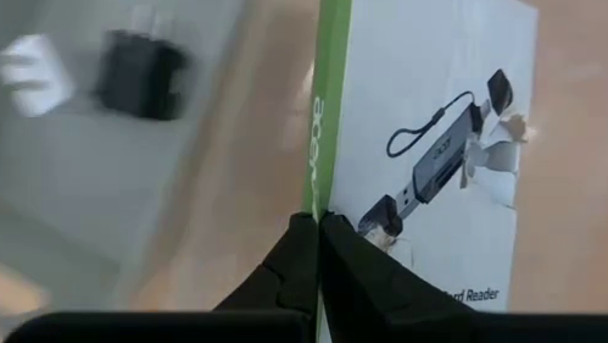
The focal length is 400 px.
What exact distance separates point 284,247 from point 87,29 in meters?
0.197

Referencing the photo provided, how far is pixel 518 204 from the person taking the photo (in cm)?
20.6

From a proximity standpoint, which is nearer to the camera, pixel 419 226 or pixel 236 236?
pixel 419 226

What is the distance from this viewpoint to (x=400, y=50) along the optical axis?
125 mm

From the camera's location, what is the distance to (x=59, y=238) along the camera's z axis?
0.223m

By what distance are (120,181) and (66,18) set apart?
0.096 m

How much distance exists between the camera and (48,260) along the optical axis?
0.207 m

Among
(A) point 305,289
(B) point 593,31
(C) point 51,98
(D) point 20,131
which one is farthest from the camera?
(D) point 20,131

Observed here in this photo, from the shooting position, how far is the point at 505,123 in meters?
0.151

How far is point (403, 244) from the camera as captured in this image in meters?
0.130

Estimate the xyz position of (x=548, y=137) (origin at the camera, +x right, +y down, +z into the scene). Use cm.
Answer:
(12.1, -1.7, 20.1)

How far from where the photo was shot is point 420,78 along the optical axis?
130 millimetres

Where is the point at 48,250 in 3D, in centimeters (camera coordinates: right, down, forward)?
(-14.6, 4.5, 21.3)

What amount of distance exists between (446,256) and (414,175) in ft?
0.108

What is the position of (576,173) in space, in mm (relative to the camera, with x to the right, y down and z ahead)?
(134, 1, 202)

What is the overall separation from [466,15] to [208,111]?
13.1 centimetres

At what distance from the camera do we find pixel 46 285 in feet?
0.629

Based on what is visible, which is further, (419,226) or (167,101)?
(167,101)

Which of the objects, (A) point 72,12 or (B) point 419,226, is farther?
(A) point 72,12

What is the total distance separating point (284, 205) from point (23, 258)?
14.3 cm

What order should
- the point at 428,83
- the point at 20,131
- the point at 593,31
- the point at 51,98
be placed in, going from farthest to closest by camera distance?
the point at 20,131
the point at 593,31
the point at 51,98
the point at 428,83

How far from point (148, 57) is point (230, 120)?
0.172 feet

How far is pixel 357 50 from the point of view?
0.382ft
